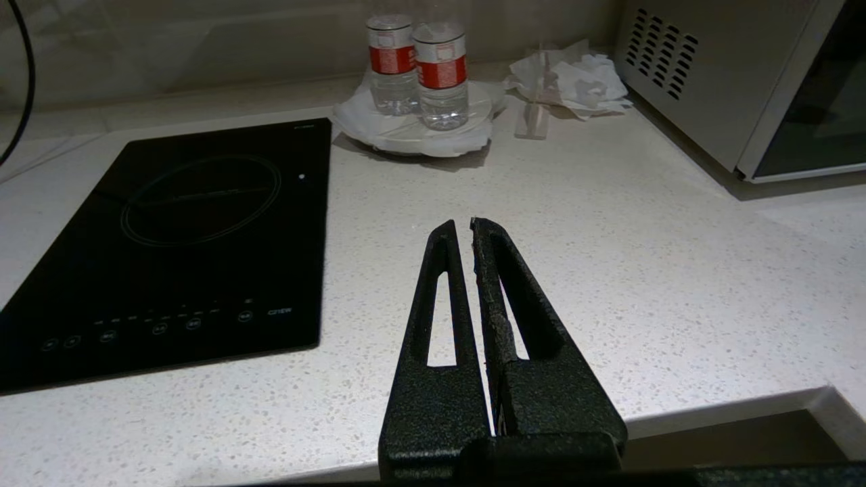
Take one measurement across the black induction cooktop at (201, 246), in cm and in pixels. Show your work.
Real size ~ 31.0 cm
Edge pixels: (31, 272), (324, 228)
Apparent size = sqrt((324 - 31)**2 + (272 - 228)**2) = 296 px
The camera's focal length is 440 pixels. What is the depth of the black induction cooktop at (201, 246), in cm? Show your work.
Distance = focal length * real size / apparent size = 440 * 31.0 / 296 = 46.1 cm
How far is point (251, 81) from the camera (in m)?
0.699
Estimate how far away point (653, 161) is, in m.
0.563
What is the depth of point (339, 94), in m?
0.714
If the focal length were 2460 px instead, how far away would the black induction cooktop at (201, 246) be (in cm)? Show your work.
Distance = focal length * real size / apparent size = 2460 * 31.0 / 296 = 257.6 cm
